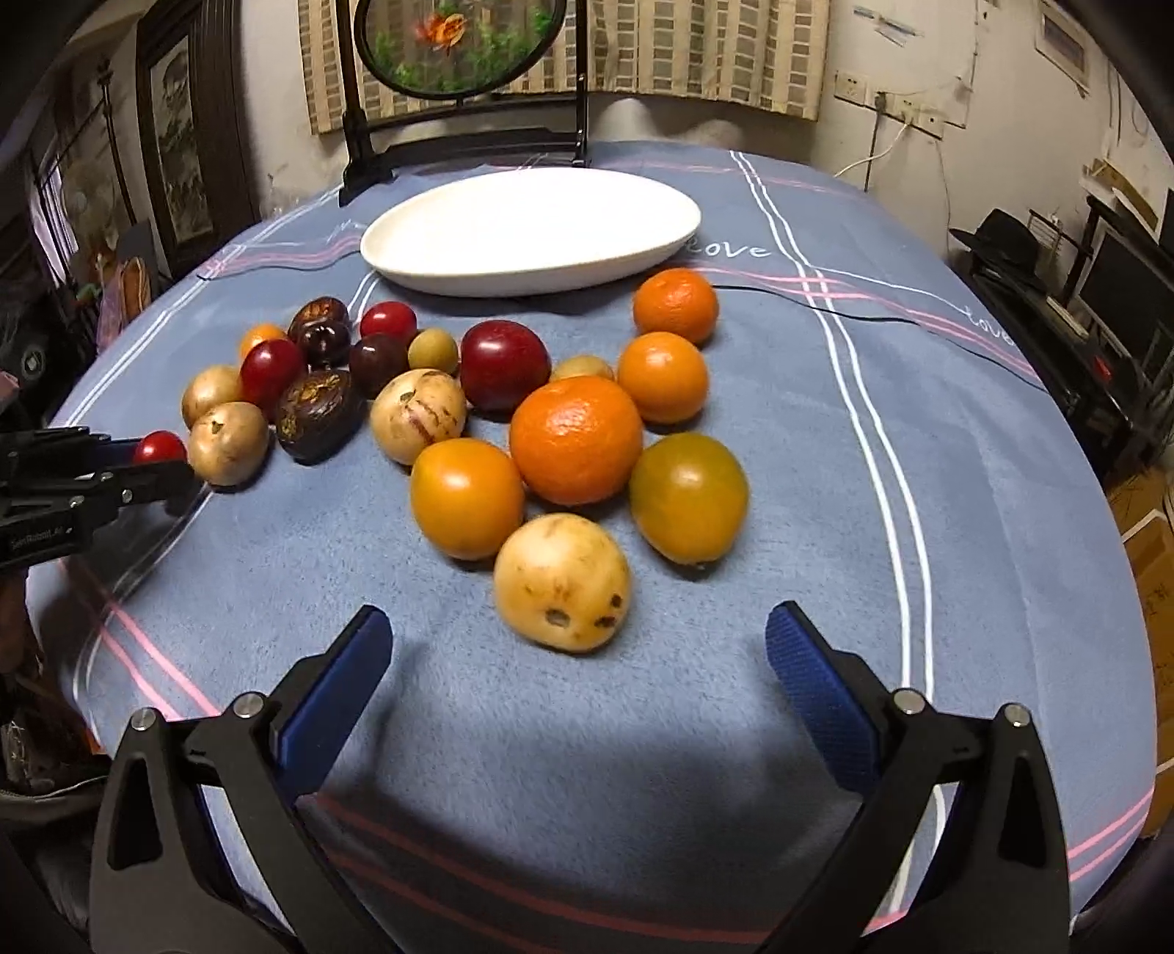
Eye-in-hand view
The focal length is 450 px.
**5 cm of clearance, enough for the pale tan fruit at pixel (560, 571)? (yes/no)**
Yes

**the mandarin at pixel (577, 435) how wide
Round it.**
Maybe 4 cm.

**Which of these is closer to the viewer: the mandarin at pixel (577, 435) or the pale tan fruit at pixel (560, 571)?**
The pale tan fruit is closer to the camera.

**Tell me the width of the orange tomato at pixel (467, 488) in the real world. Round it.**
Just about 4 cm.

**Find the depth of the white round plate. Round it.**
Looks like 32 cm.

